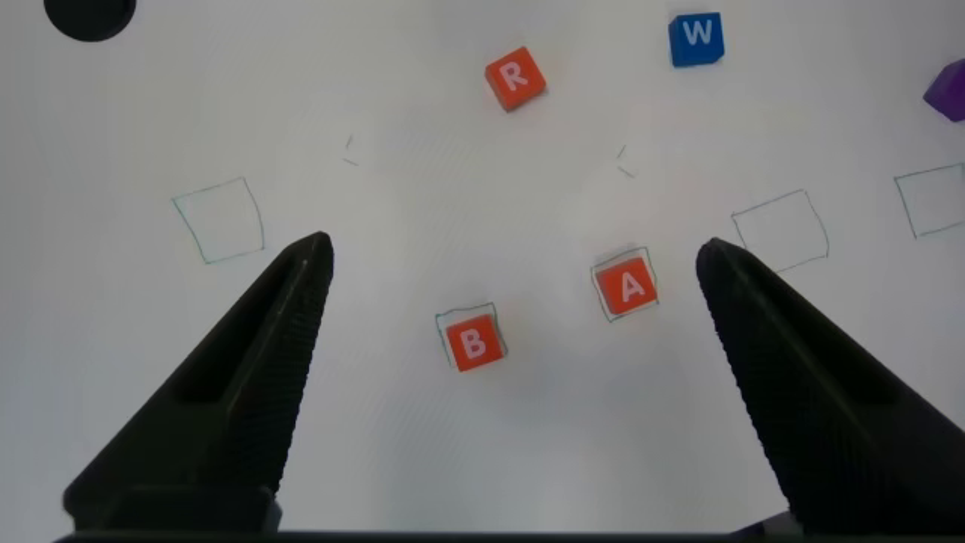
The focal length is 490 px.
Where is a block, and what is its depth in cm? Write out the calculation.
Location: (514, 76)
Edge pixels: (493, 91), (537, 66)
Size in the image = √((537 - 493)² + (91 - 66)²) = 51 px
Physical size ≈ 3.2 cm
Depth = focal length · physical size / size in the image = 490 · 3.2 / 51 = 30.7 cm
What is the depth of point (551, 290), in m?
0.329
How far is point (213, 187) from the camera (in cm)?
32.1
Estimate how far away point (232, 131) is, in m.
0.323
